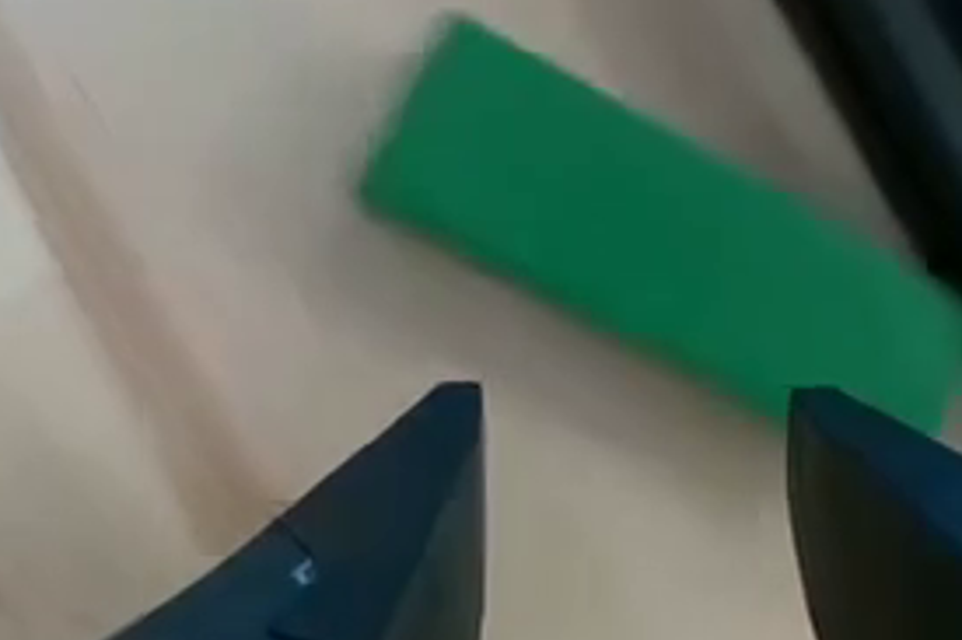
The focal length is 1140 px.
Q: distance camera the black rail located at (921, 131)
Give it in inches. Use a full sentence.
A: The black rail located at (921, 131) lies at roughly 5.7 inches from the camera.
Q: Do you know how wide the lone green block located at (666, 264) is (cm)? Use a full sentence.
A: A gripper closing on the lone green block located at (666, 264) needs an opening of about 2.4 centimeters.
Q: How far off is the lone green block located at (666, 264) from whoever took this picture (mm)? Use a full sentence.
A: Along the camera's viewing axis, the lone green block located at (666, 264) is 130 millimeters out.
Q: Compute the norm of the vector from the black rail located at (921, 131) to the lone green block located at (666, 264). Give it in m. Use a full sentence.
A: As the crow flies, the black rail located at (921, 131) to the lone green block located at (666, 264) is 0.040 meters.
